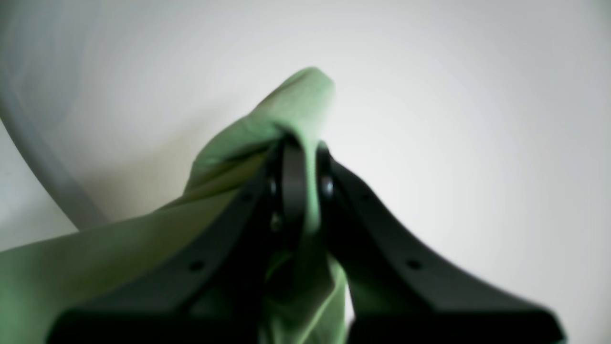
What's the camera's distance to pixel (586,203)?
479 mm
What's the camera's distance to pixel (138,55)?
523 mm
What's the camera's distance to pixel (38,43)?
546 mm
What's the camera's distance to pixel (243,58)?
504 mm
